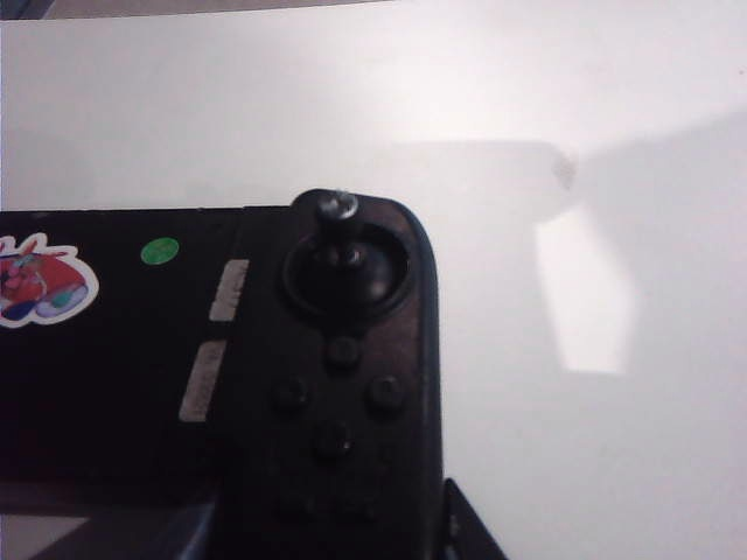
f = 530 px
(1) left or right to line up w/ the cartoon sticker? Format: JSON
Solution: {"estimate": "left"}
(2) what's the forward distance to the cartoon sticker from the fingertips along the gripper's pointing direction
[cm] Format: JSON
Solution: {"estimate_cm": 5.3}
